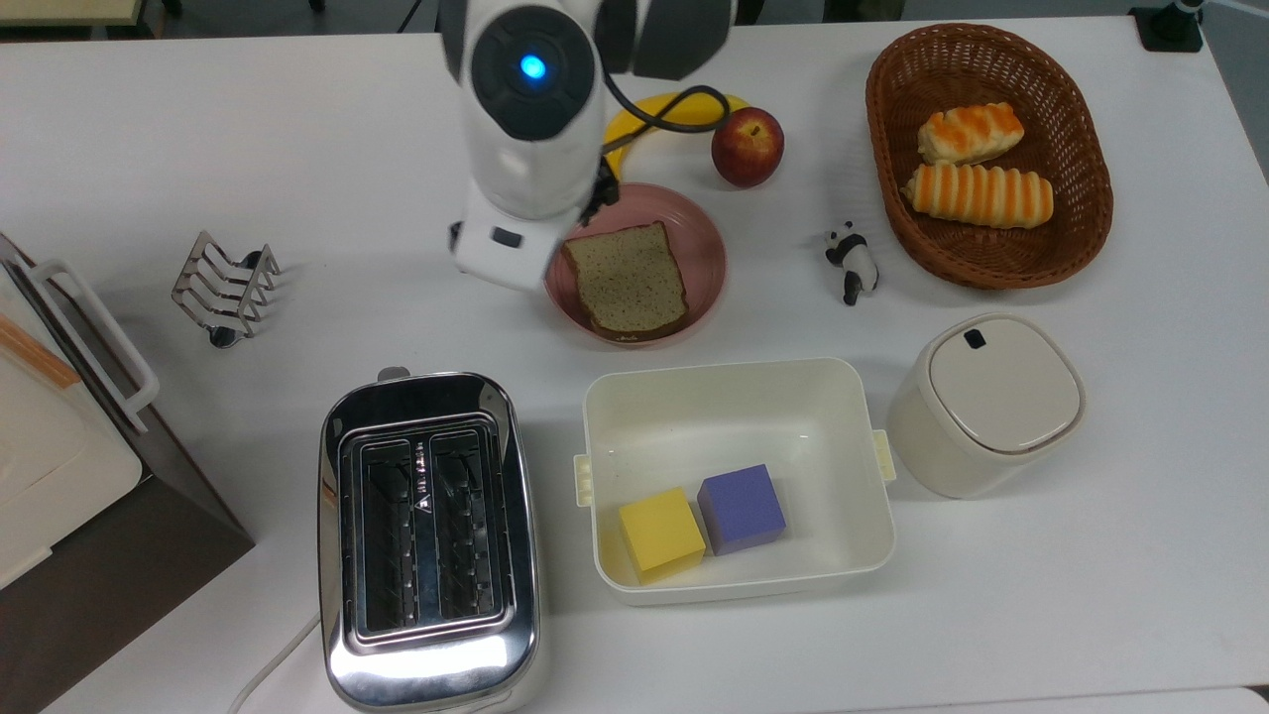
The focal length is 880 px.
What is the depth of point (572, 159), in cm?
51.2
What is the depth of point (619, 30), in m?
0.534
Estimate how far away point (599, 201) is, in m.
0.775
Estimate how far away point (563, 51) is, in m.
0.474
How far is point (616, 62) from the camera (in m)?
0.558
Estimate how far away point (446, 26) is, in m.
0.527
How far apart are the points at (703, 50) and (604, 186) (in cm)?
19.2
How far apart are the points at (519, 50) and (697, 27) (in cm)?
12.2
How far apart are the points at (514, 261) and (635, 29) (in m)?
0.174
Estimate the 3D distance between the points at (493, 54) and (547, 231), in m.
0.157
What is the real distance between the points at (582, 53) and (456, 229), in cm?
26.5
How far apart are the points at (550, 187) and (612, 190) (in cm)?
20.6
